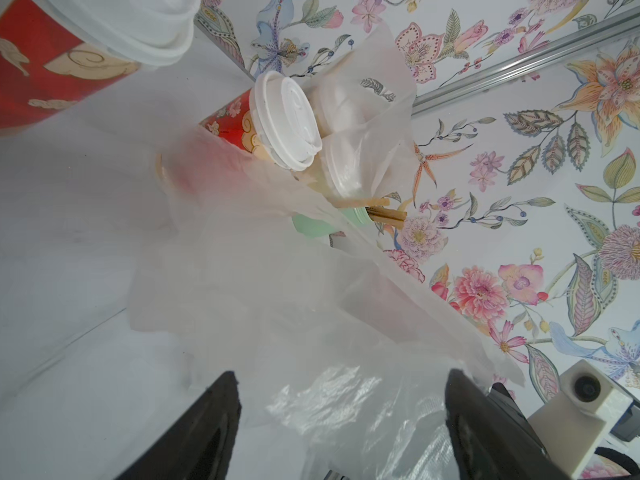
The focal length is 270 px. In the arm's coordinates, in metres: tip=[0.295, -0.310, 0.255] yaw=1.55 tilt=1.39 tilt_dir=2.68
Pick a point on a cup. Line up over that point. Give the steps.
Cup: pixel (265, 122)
Spot straight below the gripper: (0, 411)
Error right in the picture ≈ -0.003 m
Error up in the picture ≈ 0.187 m
Picture right, in the arm's axes = (cos(yaw), sin(yaw)) = (cos(1.55), sin(1.55)) = (0.021, 1.000)
Picture up, in the arm's axes = (-sin(yaw), cos(yaw)) = (-1.000, 0.021)
Move = error right × picture right + error up × picture up = -0.003 × (0.021, 1.000) + 0.187 × (-1.000, 0.021) = (-0.187, 0.001) m
New position = tip + move = (0.295, -0.310) + (-0.187, 0.001) = (0.108, -0.309) m
Length of the move = √((-0.187)² + 0.001²) = 0.187 m
Lined up before moving (within 0.02 m)? 0.187 ≥ 0.02, so no
